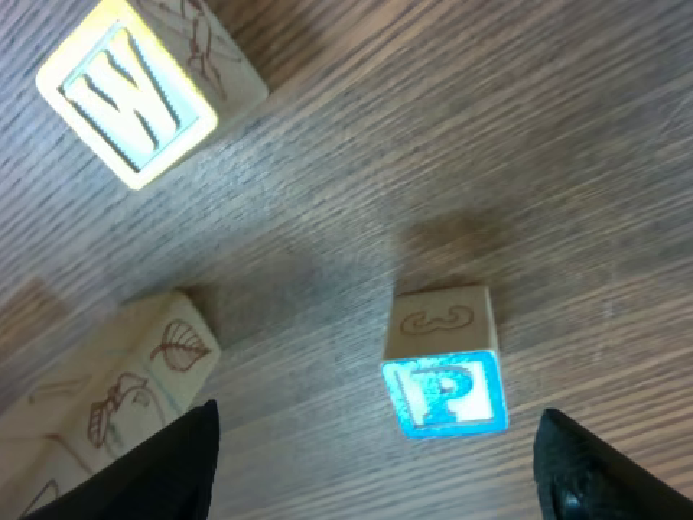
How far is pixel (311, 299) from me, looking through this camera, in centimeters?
about 15.4 cm
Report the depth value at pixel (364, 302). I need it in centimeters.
about 15.0 cm
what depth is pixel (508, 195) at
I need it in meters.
about 0.123 m
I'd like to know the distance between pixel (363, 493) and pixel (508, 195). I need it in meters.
about 0.146 m
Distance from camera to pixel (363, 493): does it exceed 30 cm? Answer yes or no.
no
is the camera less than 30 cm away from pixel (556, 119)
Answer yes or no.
yes
